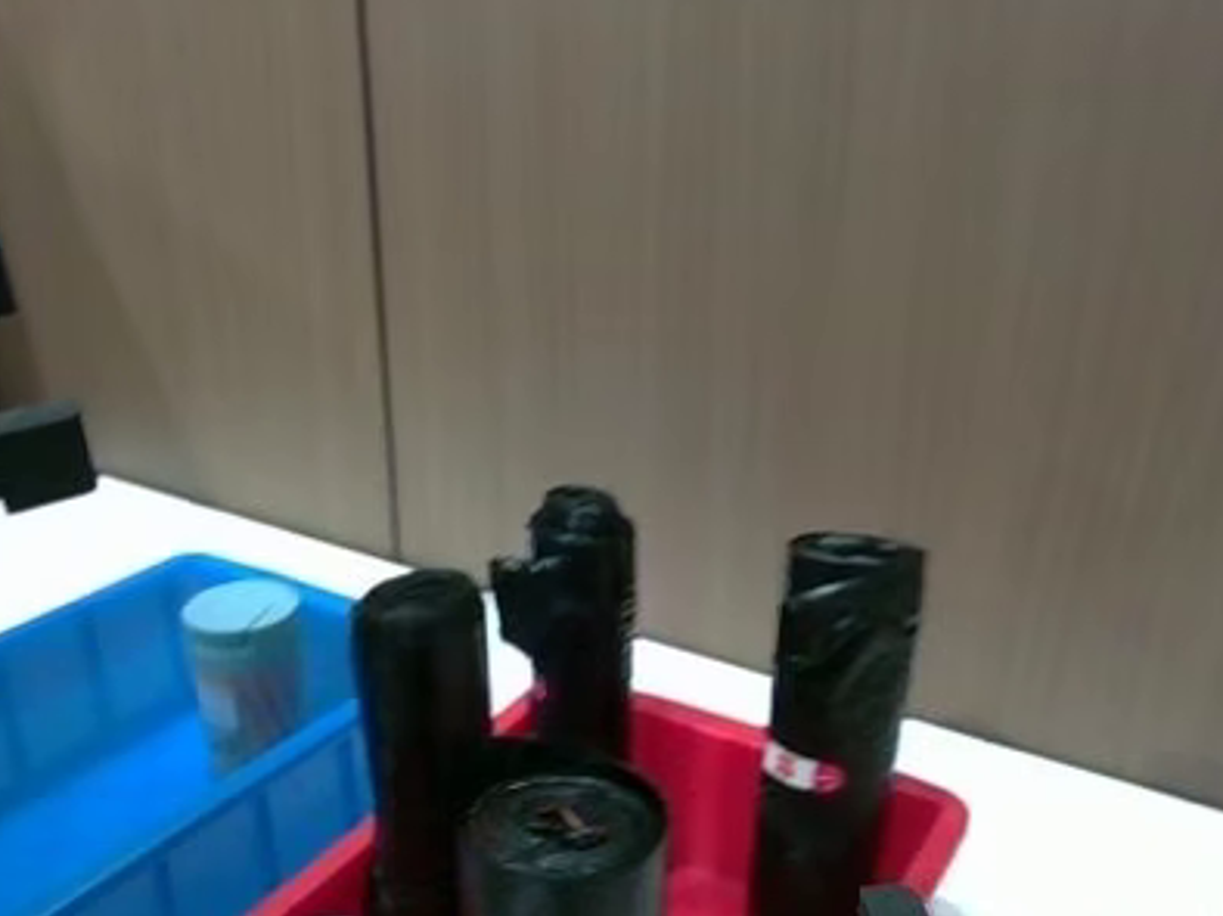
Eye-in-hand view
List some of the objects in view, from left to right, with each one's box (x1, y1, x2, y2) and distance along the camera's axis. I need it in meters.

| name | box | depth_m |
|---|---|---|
| light blue can | [180, 581, 304, 773] | 0.515 |
| black wrapped cylinder | [490, 484, 636, 758] | 0.432 |

